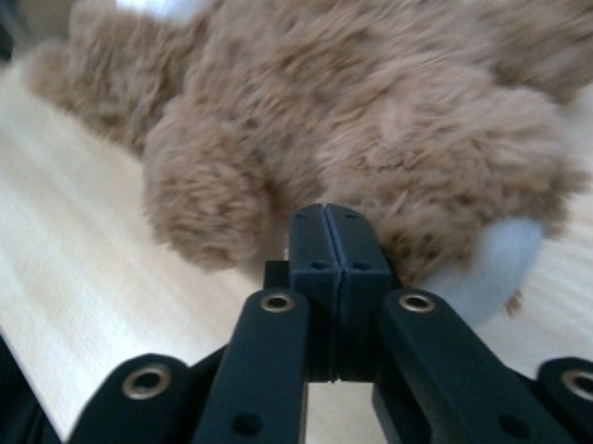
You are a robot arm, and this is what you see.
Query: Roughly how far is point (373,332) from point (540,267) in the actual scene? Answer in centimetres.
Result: I get 14.7 centimetres.
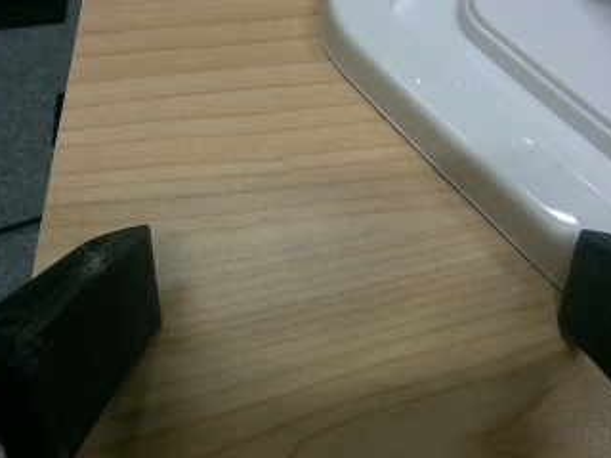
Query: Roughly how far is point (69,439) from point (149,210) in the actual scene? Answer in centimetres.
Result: I get 6.3 centimetres.
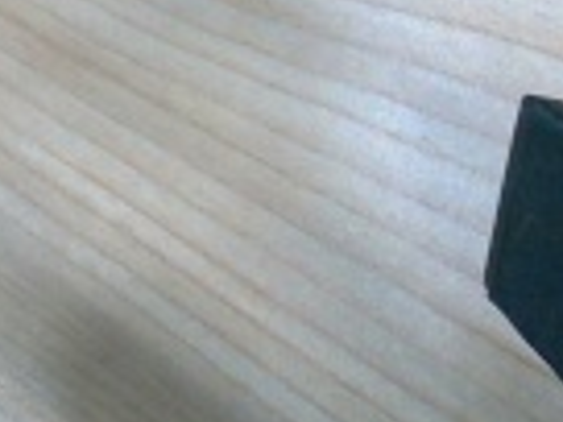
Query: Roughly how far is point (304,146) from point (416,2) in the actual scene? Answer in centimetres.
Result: I get 3.1 centimetres.
